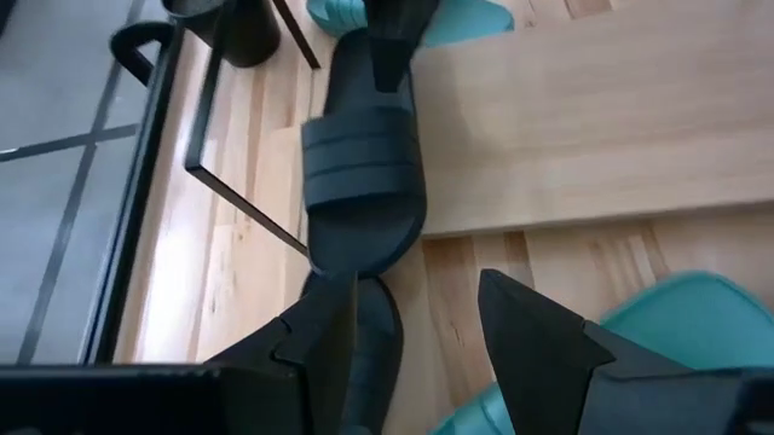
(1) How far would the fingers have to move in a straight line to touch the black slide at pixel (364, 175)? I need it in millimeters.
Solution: 186 mm
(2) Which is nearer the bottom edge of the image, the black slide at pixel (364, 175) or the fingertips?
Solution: The fingertips
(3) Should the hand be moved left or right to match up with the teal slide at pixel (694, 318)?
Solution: Right
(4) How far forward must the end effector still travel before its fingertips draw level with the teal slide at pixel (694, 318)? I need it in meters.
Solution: 0.128 m
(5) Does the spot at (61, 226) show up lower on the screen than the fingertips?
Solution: No
